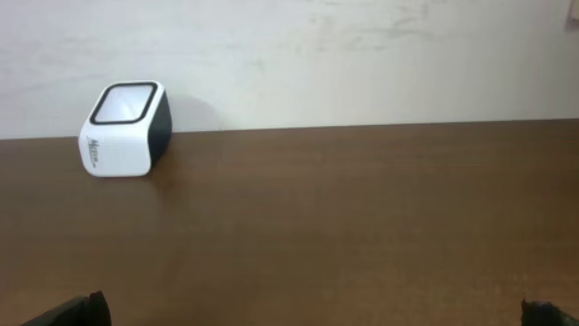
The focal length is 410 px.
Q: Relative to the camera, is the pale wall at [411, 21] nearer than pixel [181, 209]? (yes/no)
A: no
